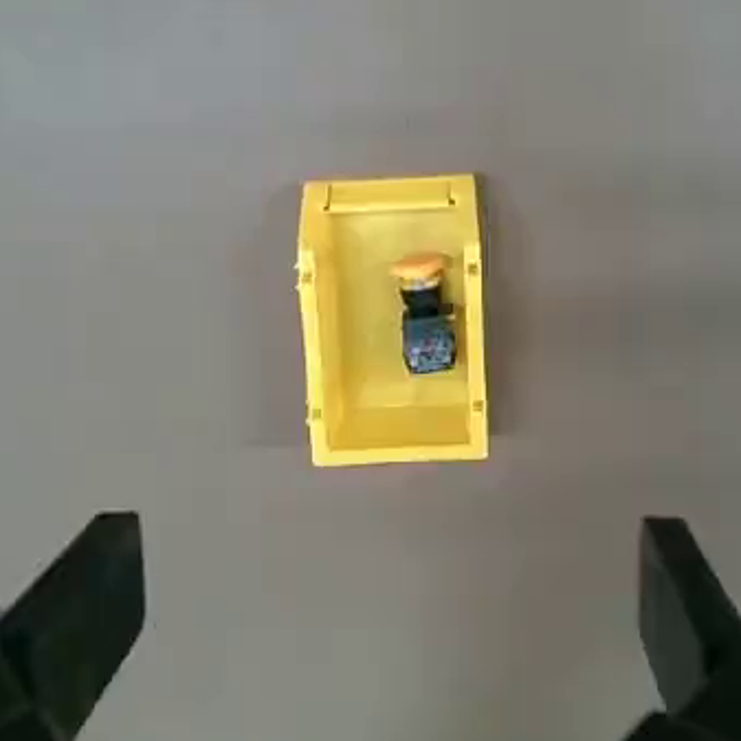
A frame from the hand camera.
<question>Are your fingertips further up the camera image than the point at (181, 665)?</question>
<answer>yes</answer>
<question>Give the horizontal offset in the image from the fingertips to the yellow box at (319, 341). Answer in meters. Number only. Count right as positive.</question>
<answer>-0.08</answer>
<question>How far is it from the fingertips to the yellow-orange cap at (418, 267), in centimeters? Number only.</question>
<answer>43</answer>
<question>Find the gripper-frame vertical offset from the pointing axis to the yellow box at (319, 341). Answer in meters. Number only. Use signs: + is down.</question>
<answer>0.05</answer>
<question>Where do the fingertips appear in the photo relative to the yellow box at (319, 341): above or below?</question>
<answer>below</answer>
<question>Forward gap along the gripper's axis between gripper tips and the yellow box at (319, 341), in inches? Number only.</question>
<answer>15</answer>
